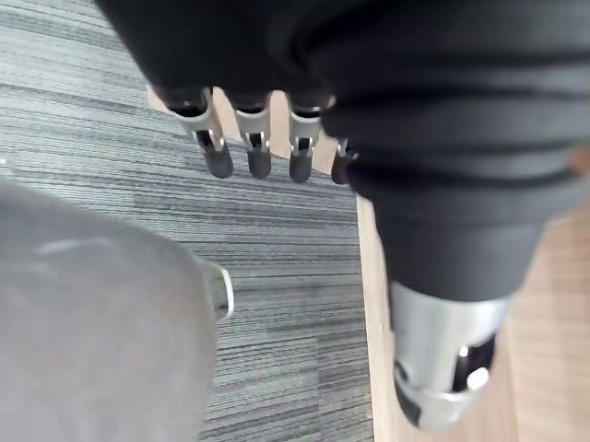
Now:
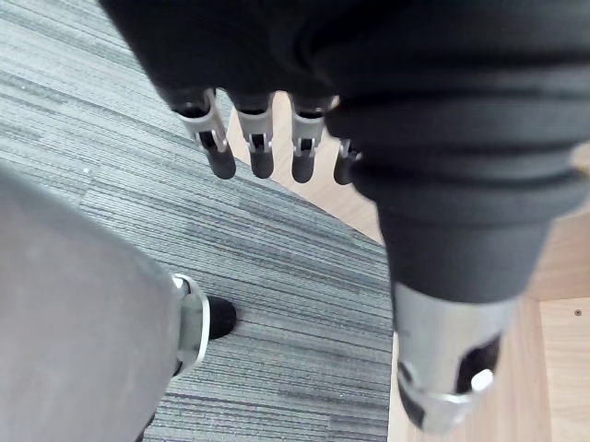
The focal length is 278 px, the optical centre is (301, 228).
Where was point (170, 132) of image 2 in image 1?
[85, 97]
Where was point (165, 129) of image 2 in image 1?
[78, 94]
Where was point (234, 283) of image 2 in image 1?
[201, 245]
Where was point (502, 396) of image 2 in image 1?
hidden
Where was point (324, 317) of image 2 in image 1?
[296, 257]
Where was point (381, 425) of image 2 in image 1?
[360, 334]
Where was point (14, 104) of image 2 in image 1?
out of view
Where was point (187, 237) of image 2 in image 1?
[138, 210]
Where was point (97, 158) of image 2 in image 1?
[10, 145]
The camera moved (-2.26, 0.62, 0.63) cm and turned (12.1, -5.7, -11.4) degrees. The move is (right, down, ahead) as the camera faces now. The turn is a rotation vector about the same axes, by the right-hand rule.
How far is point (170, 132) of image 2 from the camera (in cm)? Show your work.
Same point in image 1: (85, 97)
Lens distortion: small
With the camera's turn undone = (85, 97) rotated by (-12.1, 5.7, 11.4) degrees = (161, 137)
Parallax in x = 161 - 170 = -9 px, too small to triangulate
Estimated depth ≈ 50.4 cm
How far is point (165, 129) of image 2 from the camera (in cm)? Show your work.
Same point in image 1: (78, 94)
Lens distortion: small
With the camera's turn undone = (78, 94) rotated by (-12.1, 5.7, 11.4) degrees = (156, 134)
Parallax in x = 156 - 165 = -9 px, too small to triangulate
Estimated depth ≈ 50.2 cm
